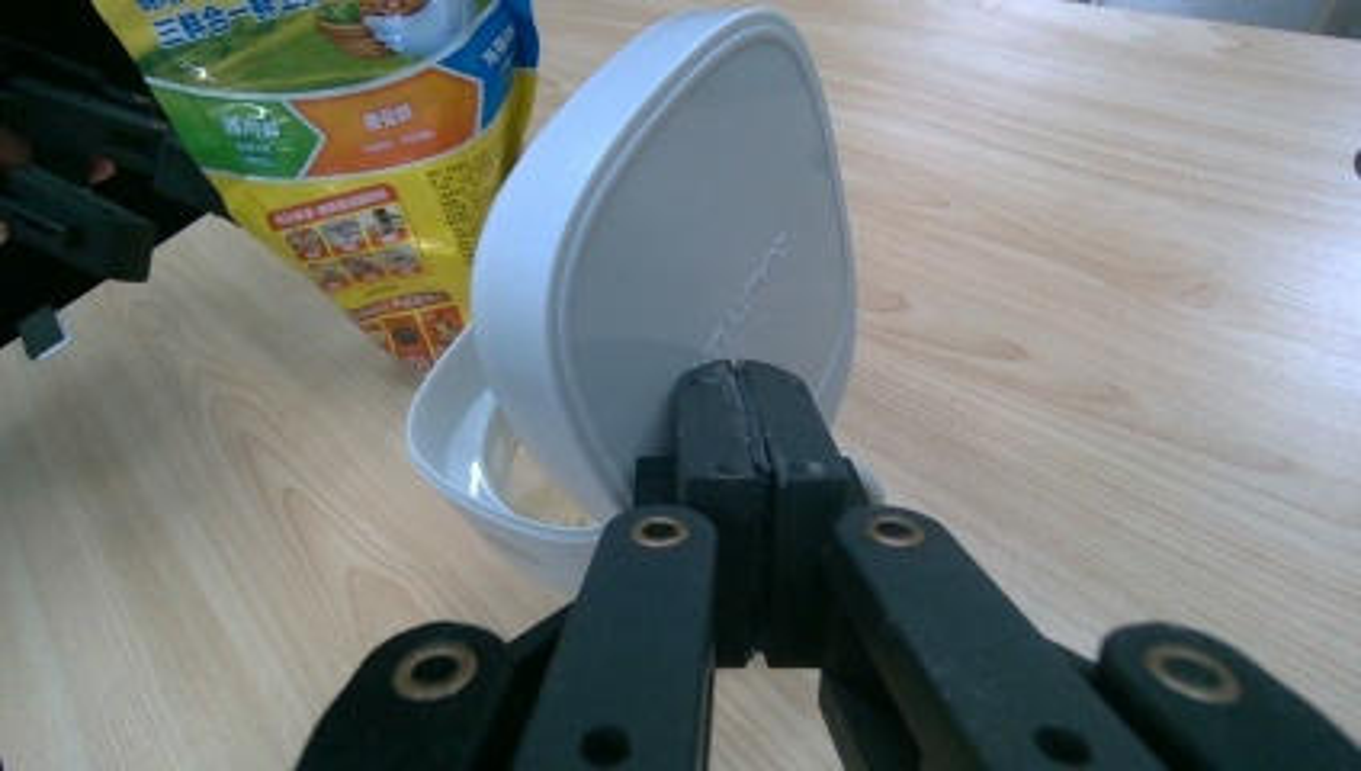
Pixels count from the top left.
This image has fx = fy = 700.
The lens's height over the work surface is 22.1 cm.
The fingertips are 12.9 cm off the work surface.
